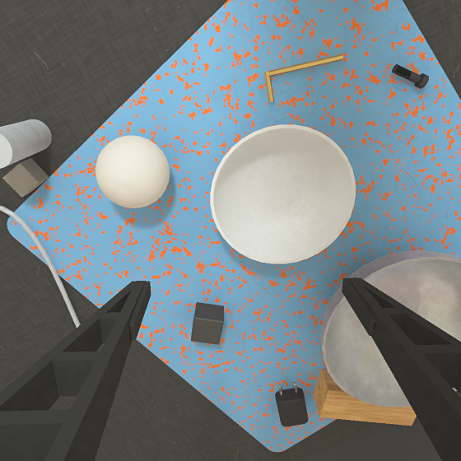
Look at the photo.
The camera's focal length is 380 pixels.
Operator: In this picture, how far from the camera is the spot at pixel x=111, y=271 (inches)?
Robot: 17 inches
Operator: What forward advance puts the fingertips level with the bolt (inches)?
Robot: 10 inches
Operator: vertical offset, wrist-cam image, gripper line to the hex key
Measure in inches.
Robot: up by 4 inches
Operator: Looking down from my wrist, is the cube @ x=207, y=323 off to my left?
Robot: yes
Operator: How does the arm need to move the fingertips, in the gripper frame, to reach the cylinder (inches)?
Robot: left by 7 inches, up by 1 inch and forward by 8 inches
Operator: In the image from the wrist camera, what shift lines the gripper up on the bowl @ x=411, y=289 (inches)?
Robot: right by 8 inches and down by 6 inches
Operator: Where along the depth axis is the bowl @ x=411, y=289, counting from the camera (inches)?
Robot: 18 inches
